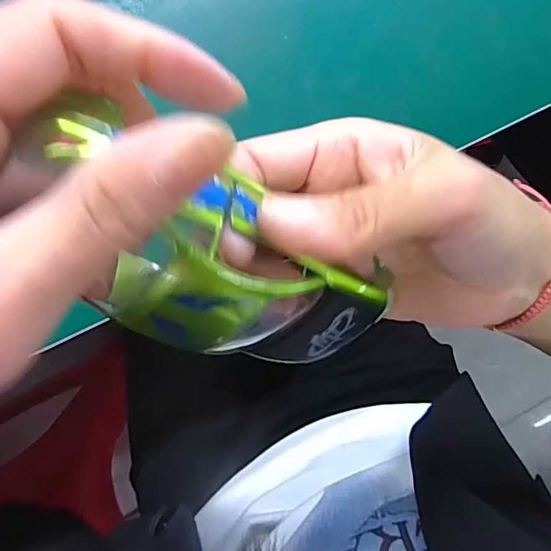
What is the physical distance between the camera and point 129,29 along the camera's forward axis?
4.19 inches

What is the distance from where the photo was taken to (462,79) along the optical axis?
0.887ft

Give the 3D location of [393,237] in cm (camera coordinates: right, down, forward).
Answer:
(3.5, -1.2, 13.9)

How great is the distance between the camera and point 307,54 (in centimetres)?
26.0

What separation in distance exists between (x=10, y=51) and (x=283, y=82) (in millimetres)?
185

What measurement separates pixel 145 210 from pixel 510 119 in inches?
9.95

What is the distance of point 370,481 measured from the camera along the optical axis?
0.38 meters

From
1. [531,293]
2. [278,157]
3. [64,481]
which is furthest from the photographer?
[64,481]

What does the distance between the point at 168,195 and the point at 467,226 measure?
0.09 meters

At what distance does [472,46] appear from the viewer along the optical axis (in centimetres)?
26.9

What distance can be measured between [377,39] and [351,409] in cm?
30.7

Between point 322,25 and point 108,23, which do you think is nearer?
point 108,23

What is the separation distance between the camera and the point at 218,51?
0.832 feet

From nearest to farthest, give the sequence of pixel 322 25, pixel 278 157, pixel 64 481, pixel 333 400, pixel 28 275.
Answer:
pixel 28 275 < pixel 278 157 < pixel 322 25 < pixel 333 400 < pixel 64 481

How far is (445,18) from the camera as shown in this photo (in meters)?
0.26

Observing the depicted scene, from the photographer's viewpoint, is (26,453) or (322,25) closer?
(322,25)

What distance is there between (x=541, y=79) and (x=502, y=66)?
27mm

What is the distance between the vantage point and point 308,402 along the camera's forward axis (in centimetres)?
45.0

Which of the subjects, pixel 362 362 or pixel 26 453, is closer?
pixel 362 362

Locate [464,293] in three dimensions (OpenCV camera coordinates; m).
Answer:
(0.070, 0.006, 0.177)

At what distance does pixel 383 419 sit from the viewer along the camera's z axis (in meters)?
0.42

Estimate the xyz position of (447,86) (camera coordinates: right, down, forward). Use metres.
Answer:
(0.105, -0.114, 0.270)
